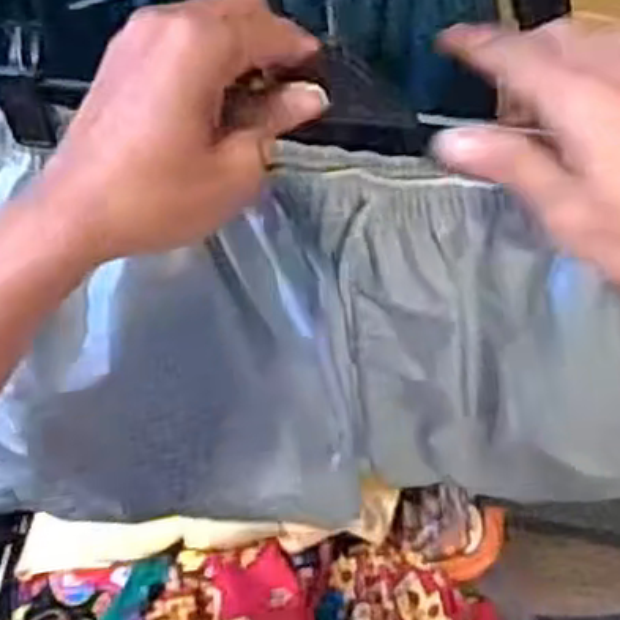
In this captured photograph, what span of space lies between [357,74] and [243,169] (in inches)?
9.18

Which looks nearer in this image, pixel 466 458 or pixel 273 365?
pixel 273 365

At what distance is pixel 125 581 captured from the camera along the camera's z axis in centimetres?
127.1

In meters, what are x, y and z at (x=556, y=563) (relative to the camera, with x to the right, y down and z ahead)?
(0.357, 0.366, 1.500)

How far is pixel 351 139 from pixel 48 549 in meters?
0.99

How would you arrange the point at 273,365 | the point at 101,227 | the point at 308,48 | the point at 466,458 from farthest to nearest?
the point at 466,458, the point at 273,365, the point at 308,48, the point at 101,227

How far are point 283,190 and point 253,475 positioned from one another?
33.6 centimetres

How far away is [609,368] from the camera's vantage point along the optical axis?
516 millimetres

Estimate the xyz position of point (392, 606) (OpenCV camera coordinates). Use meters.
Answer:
(0.106, 0.375, 1.338)

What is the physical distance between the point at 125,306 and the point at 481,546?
1084 millimetres

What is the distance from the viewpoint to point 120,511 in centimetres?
79.1

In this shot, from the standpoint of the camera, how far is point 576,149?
0.35 m

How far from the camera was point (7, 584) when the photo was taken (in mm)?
1436

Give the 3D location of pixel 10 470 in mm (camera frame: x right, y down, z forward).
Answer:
(-209, 112, 755)

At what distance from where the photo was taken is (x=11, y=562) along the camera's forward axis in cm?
143.5

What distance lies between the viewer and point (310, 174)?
1.461 feet

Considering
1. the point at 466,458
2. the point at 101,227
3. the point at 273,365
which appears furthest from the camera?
the point at 466,458

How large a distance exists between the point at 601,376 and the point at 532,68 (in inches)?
8.33

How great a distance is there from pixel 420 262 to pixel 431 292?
2.7 cm

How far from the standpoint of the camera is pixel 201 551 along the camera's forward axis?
1.25 m

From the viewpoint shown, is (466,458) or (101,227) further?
(466,458)

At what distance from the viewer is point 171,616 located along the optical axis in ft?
4.08
